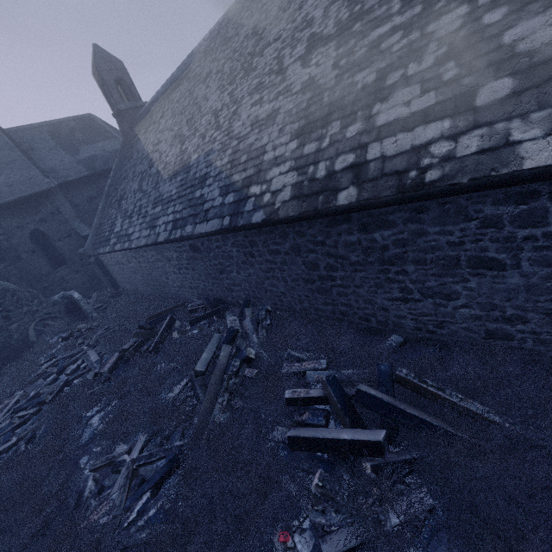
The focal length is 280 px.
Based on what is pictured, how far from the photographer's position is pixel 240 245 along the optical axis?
675 cm

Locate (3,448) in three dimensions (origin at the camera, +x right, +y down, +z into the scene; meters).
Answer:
(-6.83, 4.31, 6.91)

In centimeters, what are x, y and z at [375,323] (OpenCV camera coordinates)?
(193, 91, 535)

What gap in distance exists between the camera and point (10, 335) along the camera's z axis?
40.5 feet

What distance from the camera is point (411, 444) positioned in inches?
131

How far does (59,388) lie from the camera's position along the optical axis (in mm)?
8586

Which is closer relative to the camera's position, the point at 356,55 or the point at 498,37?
the point at 498,37

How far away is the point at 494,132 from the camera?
3.00 m

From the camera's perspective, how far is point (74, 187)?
59.0 feet

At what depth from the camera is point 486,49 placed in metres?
3.30

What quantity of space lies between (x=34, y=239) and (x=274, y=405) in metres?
19.3

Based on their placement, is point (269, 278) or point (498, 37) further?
point (269, 278)

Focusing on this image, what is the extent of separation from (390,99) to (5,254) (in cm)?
2043

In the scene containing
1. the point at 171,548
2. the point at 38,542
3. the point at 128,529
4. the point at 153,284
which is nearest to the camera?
the point at 171,548

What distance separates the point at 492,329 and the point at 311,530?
3.57 meters

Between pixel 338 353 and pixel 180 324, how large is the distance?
5.95m

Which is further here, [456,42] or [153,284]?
[153,284]

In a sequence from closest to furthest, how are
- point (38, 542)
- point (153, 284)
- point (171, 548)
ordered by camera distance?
point (171, 548)
point (38, 542)
point (153, 284)

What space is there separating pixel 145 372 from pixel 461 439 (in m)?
7.05

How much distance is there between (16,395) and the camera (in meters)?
9.38

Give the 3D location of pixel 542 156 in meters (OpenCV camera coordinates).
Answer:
(2.55, -1.15, 2.65)

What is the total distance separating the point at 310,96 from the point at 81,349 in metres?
11.8

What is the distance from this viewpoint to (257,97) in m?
6.97
